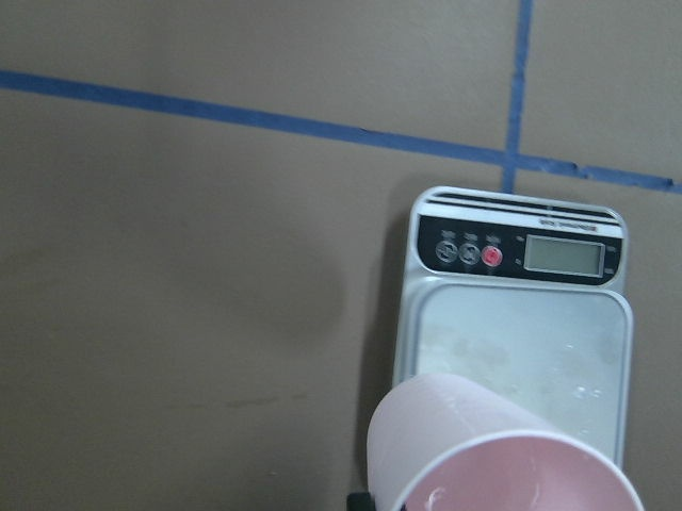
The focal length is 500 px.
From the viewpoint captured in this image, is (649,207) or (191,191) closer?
(191,191)

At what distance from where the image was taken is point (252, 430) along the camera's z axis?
0.295 meters

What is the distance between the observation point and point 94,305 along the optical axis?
0.276 metres

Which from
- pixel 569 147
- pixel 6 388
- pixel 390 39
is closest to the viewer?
pixel 6 388

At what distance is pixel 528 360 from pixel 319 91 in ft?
0.667

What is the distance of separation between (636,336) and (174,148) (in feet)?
1.088

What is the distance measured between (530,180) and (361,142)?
0.384 feet

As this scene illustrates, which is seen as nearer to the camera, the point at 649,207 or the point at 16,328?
the point at 16,328

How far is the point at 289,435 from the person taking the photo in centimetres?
29.9

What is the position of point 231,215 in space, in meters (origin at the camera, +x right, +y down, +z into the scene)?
(-0.064, -0.025, 0.290)

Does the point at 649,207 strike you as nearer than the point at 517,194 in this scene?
No

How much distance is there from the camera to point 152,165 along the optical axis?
0.281 metres

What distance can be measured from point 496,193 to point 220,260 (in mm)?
171

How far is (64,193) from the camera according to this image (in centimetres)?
27.2

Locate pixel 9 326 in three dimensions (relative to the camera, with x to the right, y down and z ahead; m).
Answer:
(-0.180, 0.037, 0.267)

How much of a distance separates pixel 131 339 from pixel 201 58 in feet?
0.544

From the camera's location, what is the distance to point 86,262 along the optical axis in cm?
27.4

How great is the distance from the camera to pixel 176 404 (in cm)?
28.6

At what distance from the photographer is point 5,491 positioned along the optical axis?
0.880 feet

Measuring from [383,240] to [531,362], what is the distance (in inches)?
4.49

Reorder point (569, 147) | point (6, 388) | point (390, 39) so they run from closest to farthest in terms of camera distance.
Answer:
point (6, 388) → point (390, 39) → point (569, 147)

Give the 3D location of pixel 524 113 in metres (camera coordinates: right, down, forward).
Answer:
(0.121, -0.096, 0.327)

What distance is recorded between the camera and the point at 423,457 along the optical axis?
16.6 centimetres
